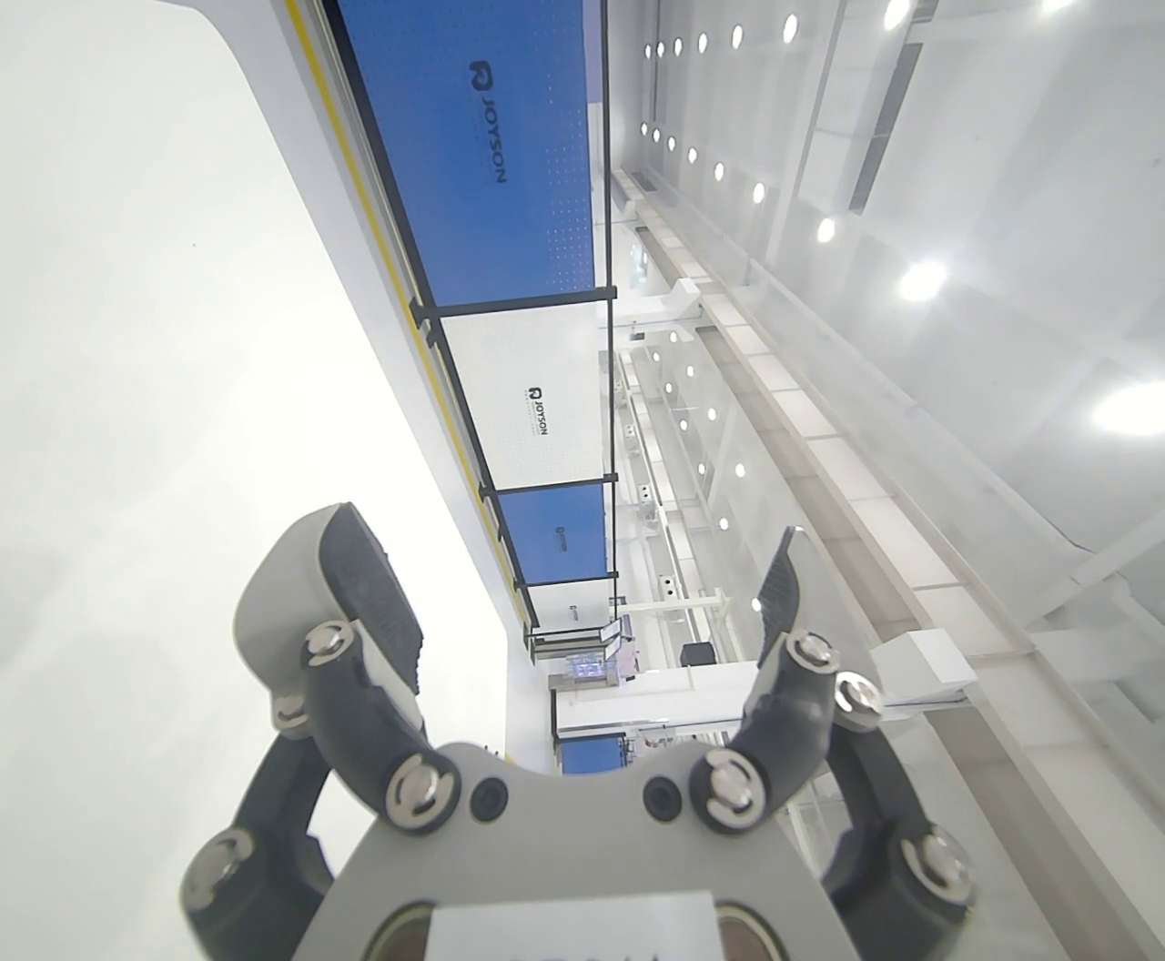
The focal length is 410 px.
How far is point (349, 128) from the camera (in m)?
1.653
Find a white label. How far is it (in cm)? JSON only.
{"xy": [644, 925], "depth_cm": 4.5}
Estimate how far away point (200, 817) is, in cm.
21.0
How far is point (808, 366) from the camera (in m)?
4.239
